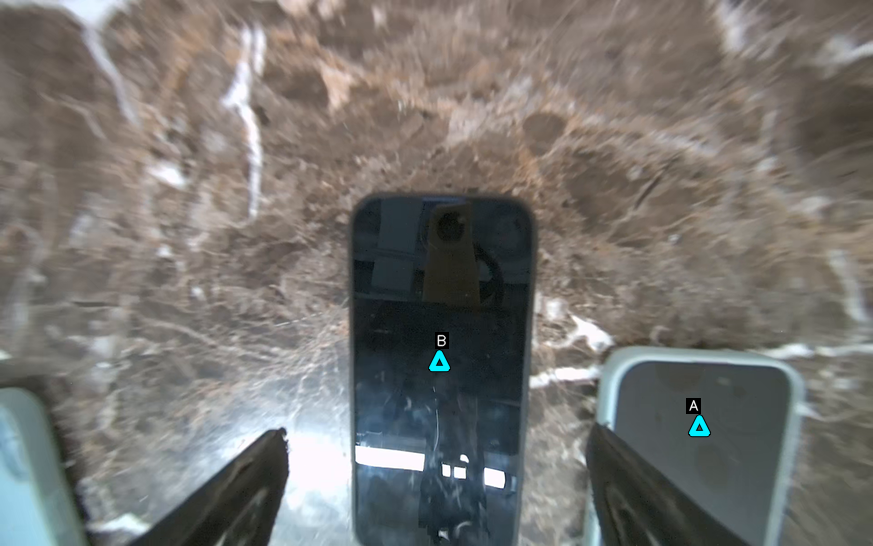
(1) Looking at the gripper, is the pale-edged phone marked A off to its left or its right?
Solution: Right.
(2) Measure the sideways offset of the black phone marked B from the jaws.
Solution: Right 0.3 cm.
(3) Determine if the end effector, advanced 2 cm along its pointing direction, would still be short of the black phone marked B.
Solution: Yes.
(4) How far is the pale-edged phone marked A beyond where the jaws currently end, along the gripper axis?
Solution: 2.1 cm.
